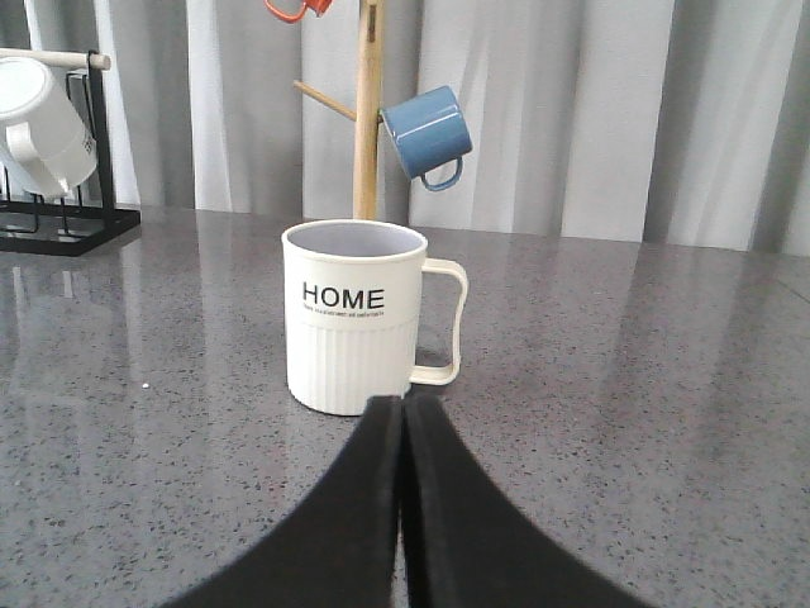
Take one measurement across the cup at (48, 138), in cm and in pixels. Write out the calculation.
Real size ≈ 11.2 cm
Edges: (48, 69), (48, 198)
Size in pixels = 198 − 69 = 129 px
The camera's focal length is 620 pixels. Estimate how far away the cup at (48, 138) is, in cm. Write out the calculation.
Distance from the camera = focal length × real size ÷ size in pixels = 620 × 11.2 ÷ 129 = 53.8 cm
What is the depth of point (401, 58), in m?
0.728
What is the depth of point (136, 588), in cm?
24.1
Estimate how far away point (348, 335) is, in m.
0.337
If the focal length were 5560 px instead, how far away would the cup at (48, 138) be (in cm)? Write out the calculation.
Distance from the camera = focal length × real size ÷ size in pixels = 5560 × 11.2 ÷ 129 = 482.7 cm
